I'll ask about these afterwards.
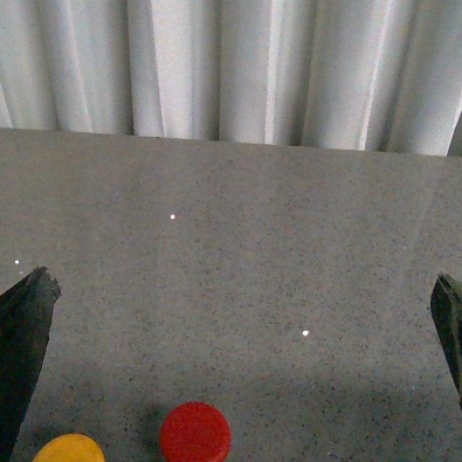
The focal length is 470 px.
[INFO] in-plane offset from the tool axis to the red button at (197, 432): Left 0.8 centimeters and down 16.4 centimeters
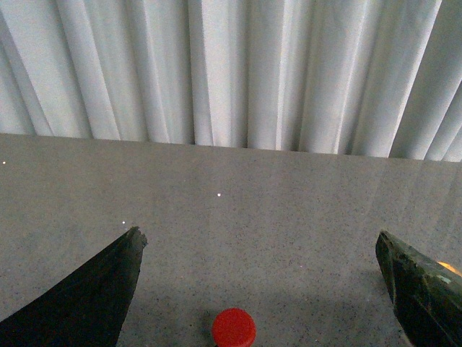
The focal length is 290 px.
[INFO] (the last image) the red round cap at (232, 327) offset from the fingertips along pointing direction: 7.1 centimeters
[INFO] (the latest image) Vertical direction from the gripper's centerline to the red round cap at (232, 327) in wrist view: Down
